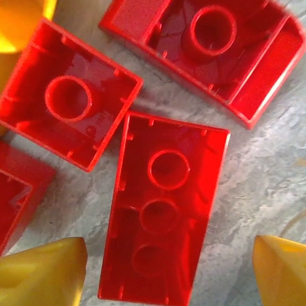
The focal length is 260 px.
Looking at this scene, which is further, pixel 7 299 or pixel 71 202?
pixel 71 202

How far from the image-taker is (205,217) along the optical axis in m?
0.084

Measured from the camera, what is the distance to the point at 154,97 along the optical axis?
97 mm

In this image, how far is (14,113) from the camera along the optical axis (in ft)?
0.251

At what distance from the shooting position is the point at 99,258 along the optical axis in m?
0.109

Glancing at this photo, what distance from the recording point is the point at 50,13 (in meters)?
0.074

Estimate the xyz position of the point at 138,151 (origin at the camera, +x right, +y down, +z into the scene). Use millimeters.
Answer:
(-5, 0, 84)

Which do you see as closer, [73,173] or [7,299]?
[7,299]

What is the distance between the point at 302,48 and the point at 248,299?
107 millimetres

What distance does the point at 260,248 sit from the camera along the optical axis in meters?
0.085

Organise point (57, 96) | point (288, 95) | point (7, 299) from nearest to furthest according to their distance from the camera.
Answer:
1. point (7, 299)
2. point (57, 96)
3. point (288, 95)

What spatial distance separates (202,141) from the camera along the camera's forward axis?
0.271ft

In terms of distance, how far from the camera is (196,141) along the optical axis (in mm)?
84

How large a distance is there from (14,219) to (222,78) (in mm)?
83

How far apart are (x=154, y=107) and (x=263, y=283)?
72mm

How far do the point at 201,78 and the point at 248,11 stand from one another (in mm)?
25

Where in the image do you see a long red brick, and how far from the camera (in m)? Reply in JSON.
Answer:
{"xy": [162, 206], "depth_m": 0.087}

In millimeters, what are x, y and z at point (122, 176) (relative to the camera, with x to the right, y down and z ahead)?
(-10, 7, 83)
